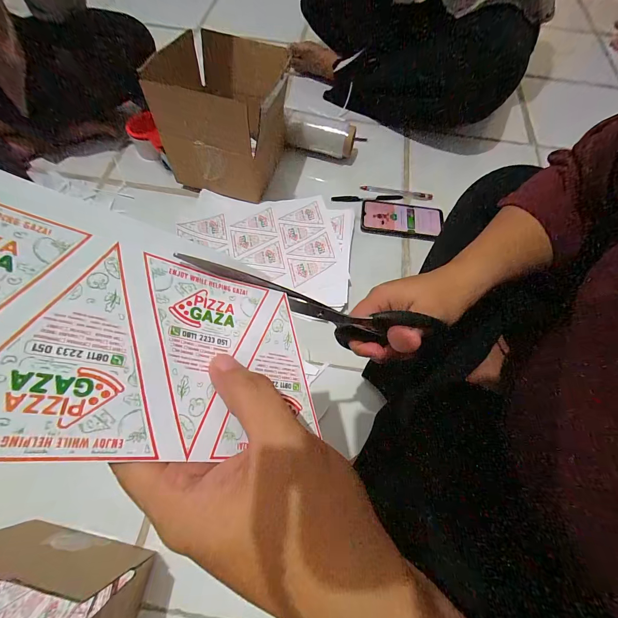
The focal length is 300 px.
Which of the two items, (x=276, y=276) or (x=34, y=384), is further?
(x=276, y=276)

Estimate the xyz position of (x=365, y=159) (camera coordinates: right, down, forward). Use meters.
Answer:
(0.135, -0.356, 0.702)

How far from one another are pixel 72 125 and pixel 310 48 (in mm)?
568

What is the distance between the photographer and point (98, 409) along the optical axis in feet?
0.332

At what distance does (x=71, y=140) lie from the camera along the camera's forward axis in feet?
2.046

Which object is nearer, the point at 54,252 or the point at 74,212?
the point at 54,252

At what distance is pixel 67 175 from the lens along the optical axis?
612mm

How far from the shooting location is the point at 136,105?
0.645 metres

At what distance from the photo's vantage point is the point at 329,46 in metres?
0.830

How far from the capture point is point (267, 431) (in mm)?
107

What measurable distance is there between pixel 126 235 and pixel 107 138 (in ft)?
0.861

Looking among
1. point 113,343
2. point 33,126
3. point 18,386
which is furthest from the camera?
point 33,126

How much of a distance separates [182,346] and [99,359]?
0.031m

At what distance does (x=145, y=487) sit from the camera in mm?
100

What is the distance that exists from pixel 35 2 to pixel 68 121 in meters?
0.172

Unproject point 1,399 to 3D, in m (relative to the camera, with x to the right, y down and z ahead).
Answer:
(-0.091, 0.027, 0.087)

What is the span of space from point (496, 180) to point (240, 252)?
0.417m

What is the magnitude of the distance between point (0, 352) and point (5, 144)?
0.782 metres

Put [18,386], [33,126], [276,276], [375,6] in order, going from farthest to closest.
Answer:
[375,6] → [33,126] → [276,276] → [18,386]

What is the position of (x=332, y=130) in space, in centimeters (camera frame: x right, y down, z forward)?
(4.8, -37.4, 61.9)

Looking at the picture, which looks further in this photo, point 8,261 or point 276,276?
point 276,276

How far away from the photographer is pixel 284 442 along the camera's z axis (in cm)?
10.4

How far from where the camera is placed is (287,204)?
0.586m
